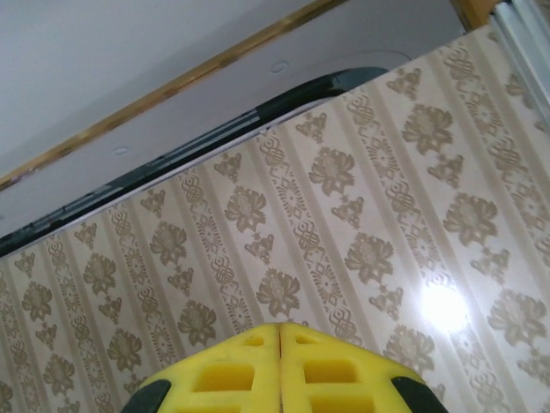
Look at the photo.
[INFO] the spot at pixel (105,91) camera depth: 190.3 cm
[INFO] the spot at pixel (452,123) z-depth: 46.0 cm
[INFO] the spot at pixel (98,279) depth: 58.1 cm
